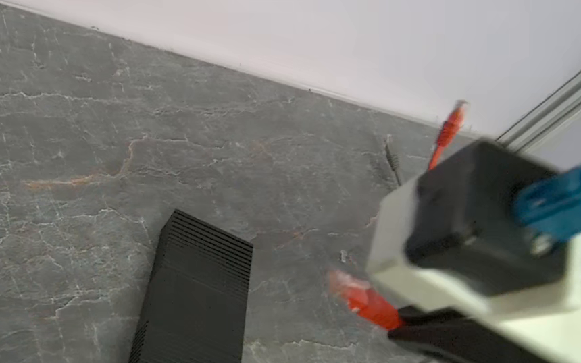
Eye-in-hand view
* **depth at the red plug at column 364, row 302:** 0.236 meters
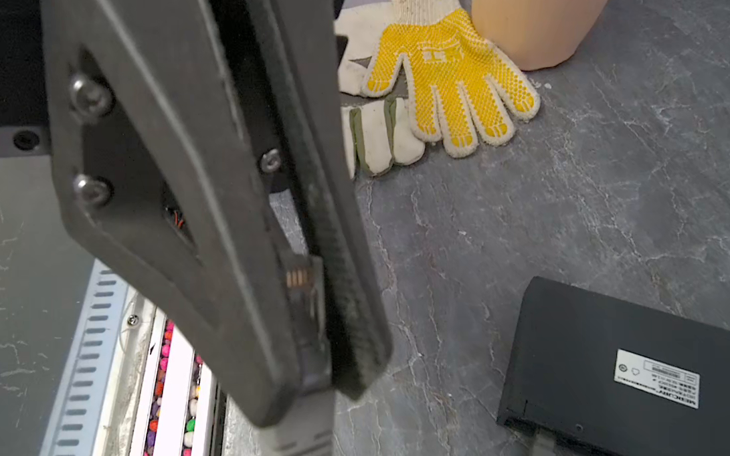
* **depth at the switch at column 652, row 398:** 0.308 meters
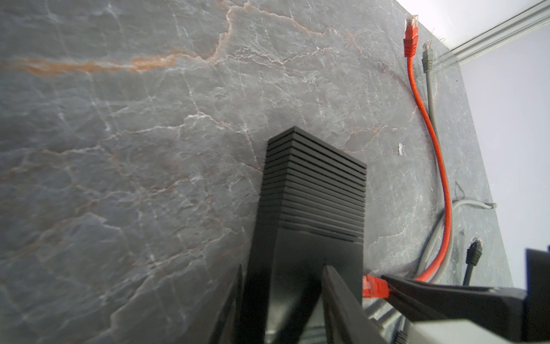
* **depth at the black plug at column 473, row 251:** 0.275 meters
